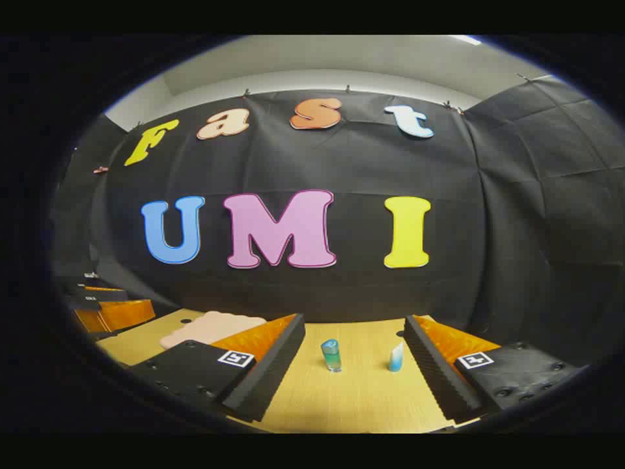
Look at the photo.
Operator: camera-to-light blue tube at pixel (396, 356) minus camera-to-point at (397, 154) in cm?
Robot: -24.2
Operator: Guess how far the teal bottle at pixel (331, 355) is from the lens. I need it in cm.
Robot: 34.1
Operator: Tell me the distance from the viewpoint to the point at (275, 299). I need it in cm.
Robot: 63.0
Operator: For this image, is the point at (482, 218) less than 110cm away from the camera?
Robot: yes
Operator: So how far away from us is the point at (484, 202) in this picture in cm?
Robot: 53.3
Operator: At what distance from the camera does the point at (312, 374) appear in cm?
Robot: 37.6
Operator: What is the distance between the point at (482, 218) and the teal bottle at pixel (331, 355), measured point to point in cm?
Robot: 75.2
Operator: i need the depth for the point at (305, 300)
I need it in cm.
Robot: 62.2
